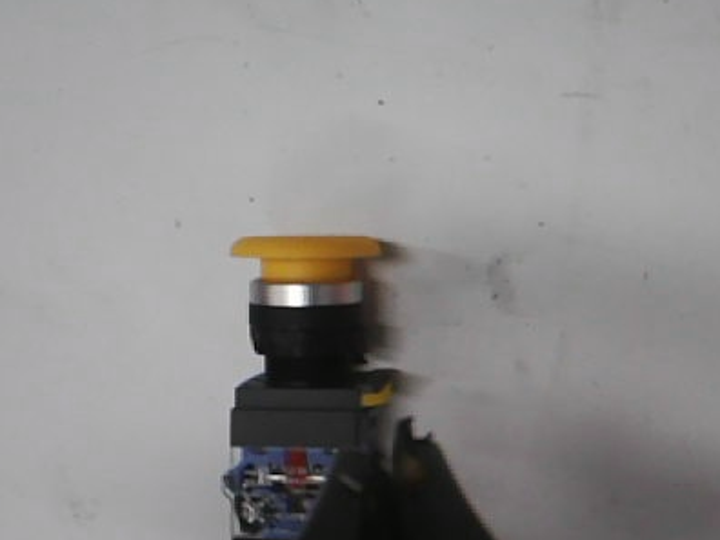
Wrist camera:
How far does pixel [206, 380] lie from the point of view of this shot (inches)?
10.1 in
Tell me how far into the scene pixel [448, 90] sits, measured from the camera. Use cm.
24.6 cm
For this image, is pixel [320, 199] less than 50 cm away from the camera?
yes
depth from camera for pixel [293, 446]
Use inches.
8.7 in
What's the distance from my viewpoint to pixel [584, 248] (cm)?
24.0 cm
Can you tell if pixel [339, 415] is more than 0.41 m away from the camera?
no
